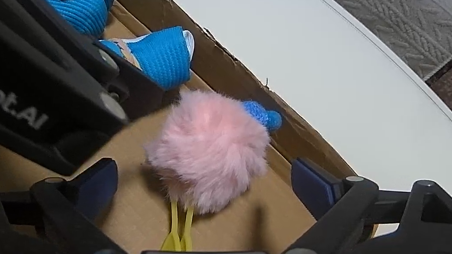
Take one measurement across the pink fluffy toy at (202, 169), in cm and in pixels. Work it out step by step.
True span ≈ 5.2 cm
Edge pixels: (157, 139), (240, 194)
Span in the image = √((240 − 157)² + (194 − 139)²) = 100 px
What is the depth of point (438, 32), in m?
0.810
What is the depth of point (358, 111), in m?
0.276
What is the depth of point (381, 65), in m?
0.328
